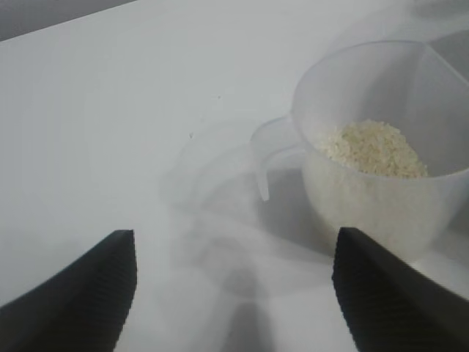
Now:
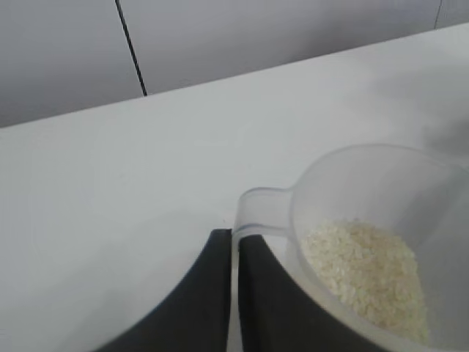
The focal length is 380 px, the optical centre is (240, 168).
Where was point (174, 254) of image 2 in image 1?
[162, 128]
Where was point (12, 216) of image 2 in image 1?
[19, 109]
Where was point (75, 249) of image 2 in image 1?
[75, 130]
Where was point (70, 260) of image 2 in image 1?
[72, 138]
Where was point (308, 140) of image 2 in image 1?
[289, 23]
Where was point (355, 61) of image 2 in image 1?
out of view
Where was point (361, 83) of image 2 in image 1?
out of view
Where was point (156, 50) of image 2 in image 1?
out of view
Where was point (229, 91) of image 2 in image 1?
out of view
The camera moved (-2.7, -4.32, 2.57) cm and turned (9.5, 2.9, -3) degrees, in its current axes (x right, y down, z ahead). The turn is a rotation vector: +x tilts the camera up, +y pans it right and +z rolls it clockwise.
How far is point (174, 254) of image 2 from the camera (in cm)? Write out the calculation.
Same point in image 1: (162, 128)
Lens distortion: small
Corrected for the turn = (162, 128) rotated by (-9.5, -2.9, 3) degrees = (143, 187)
Shift in y = 187 - 254 = -67 px
Pixels from centre = 187 - 168 = 19 px
Depth = (focal length * move down - pixels from centre * move ahead) / shift = (380 * (-4.32) - 19 * 2.57) / (-67) = (-1641.6 - 48.83) / (-67) = -1690.43 / (-67) = 25.2 cm
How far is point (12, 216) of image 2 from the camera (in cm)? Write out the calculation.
Same point in image 1: (19, 109)
Lens distortion: small
Corrected for the turn = (19, 109) rotated by (-9.5, -2.9, 3) degrees = (-2, 159)
Shift in y = 159 - 216 = -57 px
Pixels from centre = 159 - 168 = -9 px
Depth = (focal length * move down - pixels from centre * move ahead) / shift = (380 * (-4.32) - (-9) * 2.57) / (-57) = (-1641.6 - (-23.13)) / (-57) = -1618.47 / (-57) = 28.4 cm
